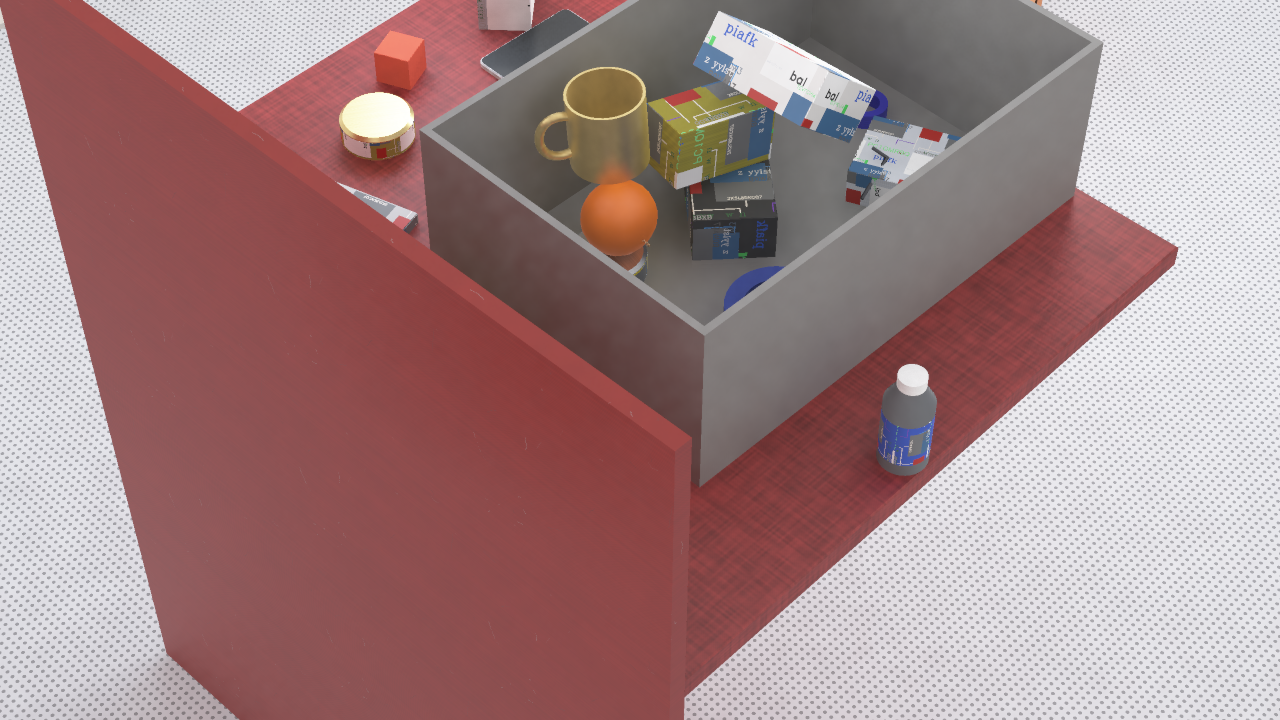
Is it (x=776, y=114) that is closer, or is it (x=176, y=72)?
(x=176, y=72)

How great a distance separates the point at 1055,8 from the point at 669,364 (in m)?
2.137

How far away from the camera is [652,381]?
2.234 m

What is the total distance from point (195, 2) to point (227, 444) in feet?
5.785

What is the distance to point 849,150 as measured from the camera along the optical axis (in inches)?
102.76

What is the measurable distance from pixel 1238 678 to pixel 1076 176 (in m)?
0.928

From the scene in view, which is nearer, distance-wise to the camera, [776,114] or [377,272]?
[377,272]

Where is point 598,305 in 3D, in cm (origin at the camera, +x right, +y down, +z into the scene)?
(-4.0, -5.3, 223.2)

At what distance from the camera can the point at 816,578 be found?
87.86 inches

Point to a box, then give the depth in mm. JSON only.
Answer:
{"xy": [784, 77], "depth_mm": 2338}

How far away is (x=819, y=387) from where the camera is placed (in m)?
2.355

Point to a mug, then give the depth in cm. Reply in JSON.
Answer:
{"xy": [602, 126], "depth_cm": 234.4}

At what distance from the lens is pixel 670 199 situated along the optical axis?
2555 mm

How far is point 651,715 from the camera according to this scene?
2140 millimetres

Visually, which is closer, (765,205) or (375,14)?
(765,205)

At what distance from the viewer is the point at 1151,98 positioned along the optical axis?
3939mm

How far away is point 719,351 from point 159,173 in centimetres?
58.8

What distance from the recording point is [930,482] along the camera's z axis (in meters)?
3.361

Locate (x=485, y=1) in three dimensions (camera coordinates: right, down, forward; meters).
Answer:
(-0.184, -0.426, 2.726)
